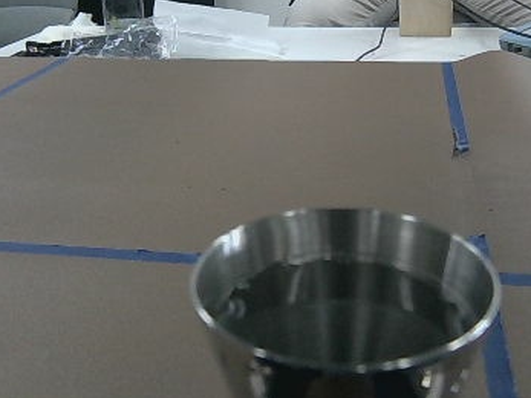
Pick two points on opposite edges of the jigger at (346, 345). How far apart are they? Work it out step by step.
True size: about 4.4 cm
Endpoints: (211, 345), (478, 345)
Apparent size = 478 - 211 = 267 px
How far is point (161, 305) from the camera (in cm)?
31.5
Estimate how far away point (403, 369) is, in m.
0.111
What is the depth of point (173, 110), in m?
0.580
